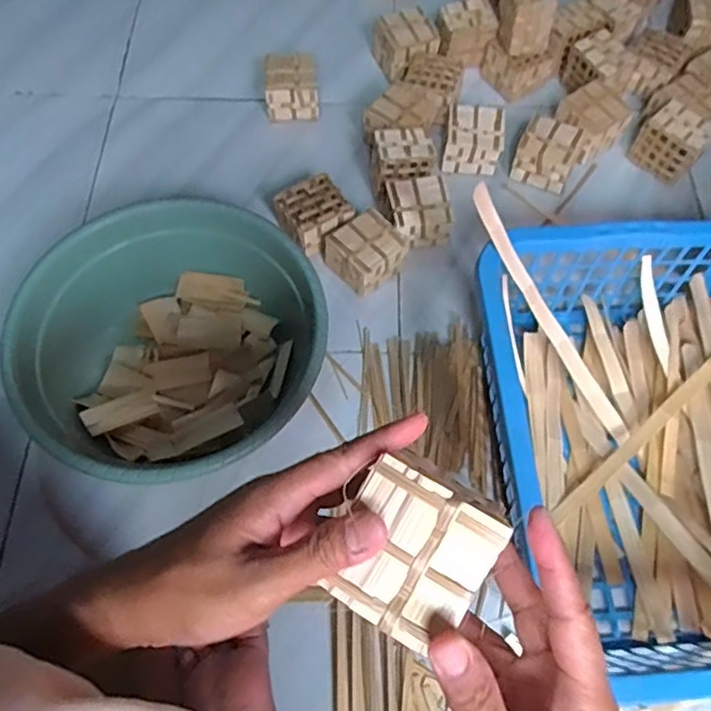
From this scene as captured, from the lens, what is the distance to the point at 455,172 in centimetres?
78.4

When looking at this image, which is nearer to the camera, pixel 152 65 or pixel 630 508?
pixel 630 508

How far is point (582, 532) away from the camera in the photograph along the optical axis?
23.19 inches

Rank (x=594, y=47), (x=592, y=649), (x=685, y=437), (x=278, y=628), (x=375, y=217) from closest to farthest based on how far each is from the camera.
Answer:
(x=592, y=649) → (x=278, y=628) → (x=685, y=437) → (x=375, y=217) → (x=594, y=47)

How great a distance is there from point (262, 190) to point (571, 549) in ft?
1.838

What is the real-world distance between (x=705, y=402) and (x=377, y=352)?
1.132ft

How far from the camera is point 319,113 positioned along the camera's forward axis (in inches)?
32.25

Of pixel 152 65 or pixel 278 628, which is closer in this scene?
pixel 278 628

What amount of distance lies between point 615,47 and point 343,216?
438mm

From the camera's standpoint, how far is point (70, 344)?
64.7 centimetres

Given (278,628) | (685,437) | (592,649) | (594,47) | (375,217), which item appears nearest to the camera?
(592,649)

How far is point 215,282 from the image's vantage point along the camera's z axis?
69.1 centimetres

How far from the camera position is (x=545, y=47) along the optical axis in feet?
2.622

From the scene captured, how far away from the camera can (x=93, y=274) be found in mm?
635

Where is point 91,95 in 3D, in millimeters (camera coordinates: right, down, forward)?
(-366, -359, 833)

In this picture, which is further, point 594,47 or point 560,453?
point 594,47

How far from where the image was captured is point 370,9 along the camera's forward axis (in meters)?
0.915

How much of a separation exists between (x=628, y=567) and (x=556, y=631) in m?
0.374

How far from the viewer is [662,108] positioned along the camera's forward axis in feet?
2.521

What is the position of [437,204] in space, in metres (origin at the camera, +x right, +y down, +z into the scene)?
(0.096, -0.176, 0.706)

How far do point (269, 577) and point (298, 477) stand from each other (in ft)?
0.159

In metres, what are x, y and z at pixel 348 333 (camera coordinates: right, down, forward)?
(-0.009, -0.025, 0.691)

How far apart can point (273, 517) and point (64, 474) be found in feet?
1.391
